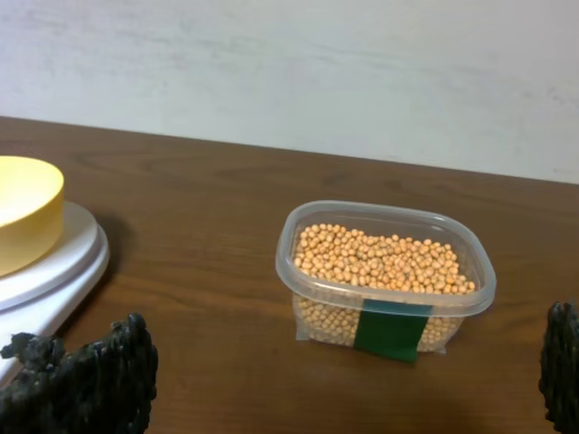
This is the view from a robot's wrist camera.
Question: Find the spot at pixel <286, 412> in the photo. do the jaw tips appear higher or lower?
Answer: higher

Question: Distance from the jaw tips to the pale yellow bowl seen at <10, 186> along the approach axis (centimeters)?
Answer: 22.3 centimeters

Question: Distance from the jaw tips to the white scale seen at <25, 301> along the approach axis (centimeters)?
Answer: 14.5 centimeters

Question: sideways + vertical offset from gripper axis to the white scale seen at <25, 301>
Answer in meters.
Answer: 0.218 meters to the left / 0.095 meters down

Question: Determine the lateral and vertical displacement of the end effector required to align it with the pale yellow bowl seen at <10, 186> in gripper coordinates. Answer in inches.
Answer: 10.6 inches to the left / 1.5 inches down

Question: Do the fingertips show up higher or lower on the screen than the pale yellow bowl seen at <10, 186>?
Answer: lower

